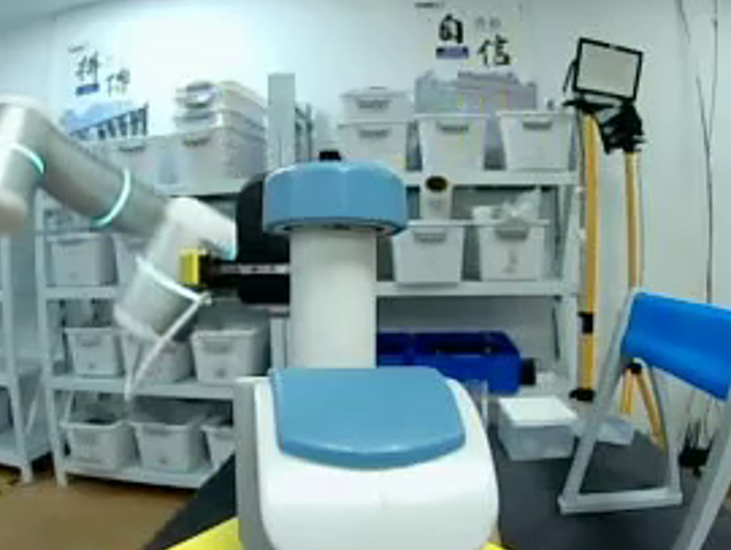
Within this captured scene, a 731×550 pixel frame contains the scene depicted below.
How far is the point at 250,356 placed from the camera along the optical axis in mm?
2232

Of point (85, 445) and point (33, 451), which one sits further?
point (33, 451)

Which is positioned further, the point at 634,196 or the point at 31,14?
the point at 31,14

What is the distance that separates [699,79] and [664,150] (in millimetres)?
477

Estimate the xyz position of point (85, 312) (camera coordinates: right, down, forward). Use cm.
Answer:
(-151.1, 19.1, 282.6)

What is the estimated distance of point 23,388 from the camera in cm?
262.1

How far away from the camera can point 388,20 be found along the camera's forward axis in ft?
8.745

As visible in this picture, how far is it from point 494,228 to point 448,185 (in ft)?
0.858

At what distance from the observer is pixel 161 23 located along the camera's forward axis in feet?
9.178

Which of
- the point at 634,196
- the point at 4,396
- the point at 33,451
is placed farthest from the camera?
the point at 4,396

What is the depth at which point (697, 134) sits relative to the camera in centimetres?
251.3

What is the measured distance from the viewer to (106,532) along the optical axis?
6.365ft

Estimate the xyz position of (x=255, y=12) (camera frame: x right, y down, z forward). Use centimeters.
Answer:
(-55.8, -138.3, 273.8)

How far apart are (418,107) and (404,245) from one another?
0.890 m

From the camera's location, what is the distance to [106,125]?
2.833 m

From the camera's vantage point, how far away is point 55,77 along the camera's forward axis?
2.870 m

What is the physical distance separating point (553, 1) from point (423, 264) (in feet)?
5.320

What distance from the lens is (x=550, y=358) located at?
2.635m

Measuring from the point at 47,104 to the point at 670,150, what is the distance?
134.23 inches

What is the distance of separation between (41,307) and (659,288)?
9.681 feet

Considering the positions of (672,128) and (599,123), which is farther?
(672,128)

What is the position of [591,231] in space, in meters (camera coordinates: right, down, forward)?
(0.823, -0.164, 1.968)

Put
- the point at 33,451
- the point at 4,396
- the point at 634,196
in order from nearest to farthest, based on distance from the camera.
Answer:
the point at 634,196, the point at 33,451, the point at 4,396
